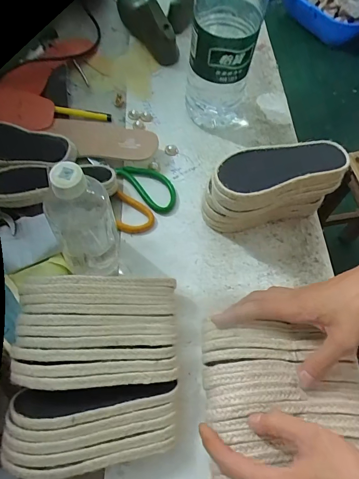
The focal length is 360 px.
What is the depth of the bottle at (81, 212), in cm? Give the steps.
Edges: (64, 161), (96, 275)
True span ≈ 13.4 cm
Span in the image = √((96 - 64)² + (275 - 161)²) = 118 px
Distance = focal length × true span / span in the image = 360 × 13.4 / 118 = 40.9 cm
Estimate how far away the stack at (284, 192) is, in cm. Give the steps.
Edges: (201, 200), (349, 166)
True span ≈ 20.4 cm
Span in the image = √((349 - 201)² + (200 - 166)²) = 152 px
Distance = focal length × true span / span in the image = 360 × 20.4 / 152 = 48.3 cm
